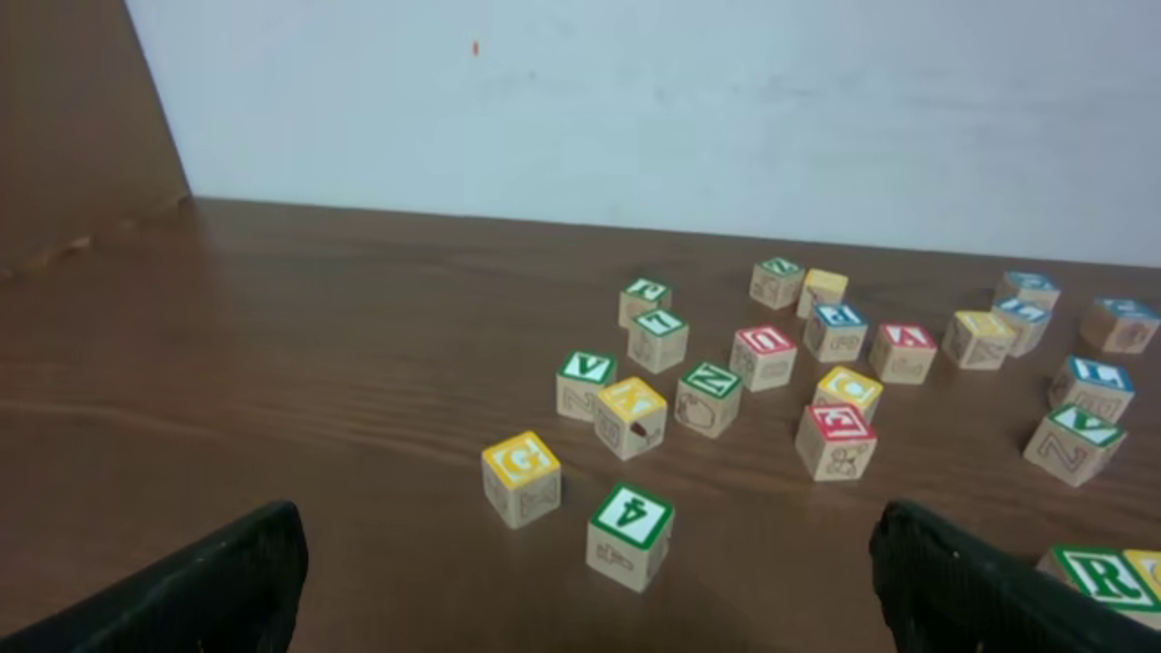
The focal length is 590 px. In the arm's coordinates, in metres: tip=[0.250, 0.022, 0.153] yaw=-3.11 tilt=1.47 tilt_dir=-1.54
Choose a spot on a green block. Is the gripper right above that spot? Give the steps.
Green block: at (632, 534)
Where the gripper would land: below the picture
Offset right in the picture: about 0.025 m
Offset up in the picture: about 0.108 m
Picture right, in the arm's axes = (cos(yaw), sin(yaw)) = (cos(-3.11), sin(-3.11)) = (-1.000, -0.032)
Picture up, in the arm's axes = (-sin(yaw), cos(yaw)) = (0.032, -1.000)
Move = offset right * picture right + offset up * picture up = 0.025 * (-1.000, -0.032) + 0.108 * (0.032, -1.000) = (-0.022, -0.109) m
Target = tip + move = (0.250, 0.022) + (-0.022, -0.109) = (0.228, -0.087) m
Length of the move = sqrt((-0.022)^2 + (-0.109)^2) = 0.111 m
Lined up (within 0.02 m)? 0.111 >= 0.02, so no
